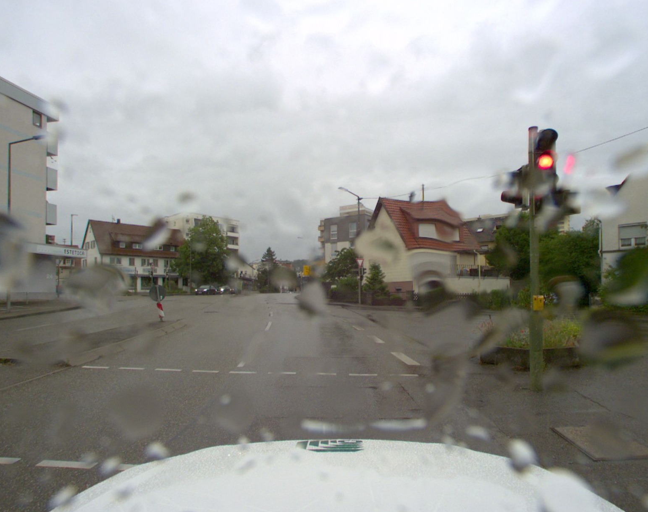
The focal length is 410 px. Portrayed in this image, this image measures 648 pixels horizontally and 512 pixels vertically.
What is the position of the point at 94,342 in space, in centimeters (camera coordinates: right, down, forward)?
(-538, 200, 946)

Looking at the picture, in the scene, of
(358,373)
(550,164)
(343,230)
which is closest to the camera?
(550,164)

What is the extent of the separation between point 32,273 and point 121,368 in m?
29.1

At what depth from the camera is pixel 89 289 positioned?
211ft

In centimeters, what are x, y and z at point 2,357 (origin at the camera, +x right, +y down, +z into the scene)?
(-598, 186, 749)

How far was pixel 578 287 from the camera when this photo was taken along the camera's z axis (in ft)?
99.3

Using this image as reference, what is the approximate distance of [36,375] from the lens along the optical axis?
6.67 metres

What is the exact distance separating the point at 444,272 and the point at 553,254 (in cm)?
803

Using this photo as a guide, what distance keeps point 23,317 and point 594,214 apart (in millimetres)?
35337

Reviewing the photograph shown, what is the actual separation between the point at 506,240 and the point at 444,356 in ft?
115

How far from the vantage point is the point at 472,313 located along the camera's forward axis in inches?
852

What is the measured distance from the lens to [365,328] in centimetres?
1396

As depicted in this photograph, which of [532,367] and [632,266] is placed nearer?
[532,367]

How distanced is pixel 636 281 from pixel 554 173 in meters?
19.5

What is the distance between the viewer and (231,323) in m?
15.5

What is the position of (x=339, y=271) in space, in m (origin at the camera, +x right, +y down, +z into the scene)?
(1.61, 1.68, 42.87)

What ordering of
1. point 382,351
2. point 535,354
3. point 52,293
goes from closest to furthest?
point 535,354
point 382,351
point 52,293

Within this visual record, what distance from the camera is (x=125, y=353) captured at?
8869mm

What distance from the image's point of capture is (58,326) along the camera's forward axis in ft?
48.0

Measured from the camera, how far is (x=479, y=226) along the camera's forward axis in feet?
188

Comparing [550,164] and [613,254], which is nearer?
[550,164]

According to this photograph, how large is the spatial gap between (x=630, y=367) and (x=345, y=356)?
16.2 feet
